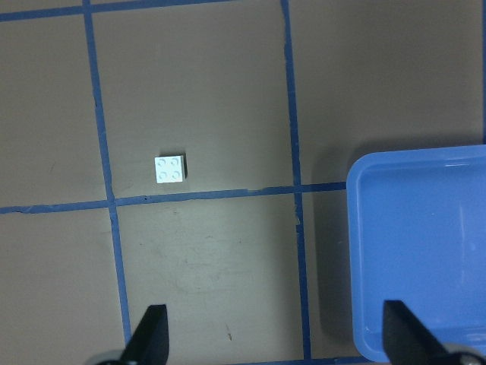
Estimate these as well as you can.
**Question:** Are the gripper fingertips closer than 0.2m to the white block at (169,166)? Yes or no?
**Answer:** No

